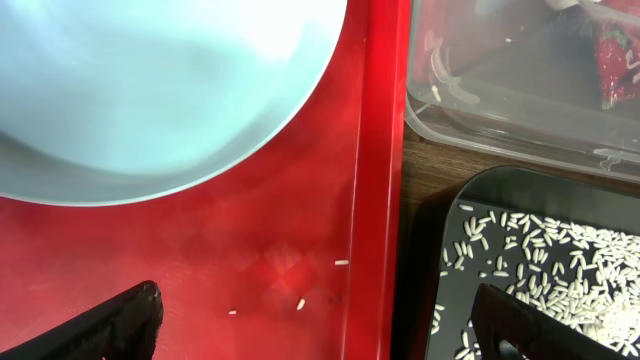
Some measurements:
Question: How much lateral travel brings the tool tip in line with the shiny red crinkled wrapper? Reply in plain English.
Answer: Should be 157 mm right.

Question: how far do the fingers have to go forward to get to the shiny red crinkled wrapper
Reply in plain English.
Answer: The shiny red crinkled wrapper: 116 mm.

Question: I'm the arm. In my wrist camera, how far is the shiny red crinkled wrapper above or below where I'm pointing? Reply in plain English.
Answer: It's 71 mm up.

